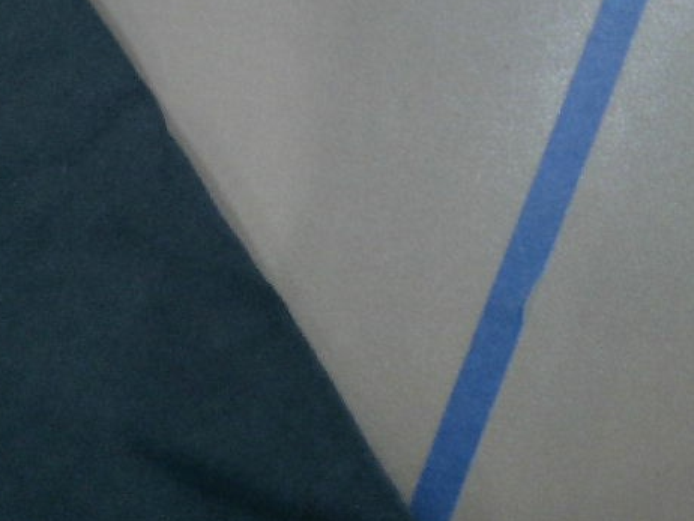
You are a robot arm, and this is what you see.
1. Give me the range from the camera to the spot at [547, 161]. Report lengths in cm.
16.6 cm.
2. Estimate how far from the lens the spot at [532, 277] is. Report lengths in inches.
6.5 in.
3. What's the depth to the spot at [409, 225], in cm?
16.8 cm.
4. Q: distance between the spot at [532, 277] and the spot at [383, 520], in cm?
6.5 cm.
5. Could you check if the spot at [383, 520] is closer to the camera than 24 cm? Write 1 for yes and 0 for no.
1
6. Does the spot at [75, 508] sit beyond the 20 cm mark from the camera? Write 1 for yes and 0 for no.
0
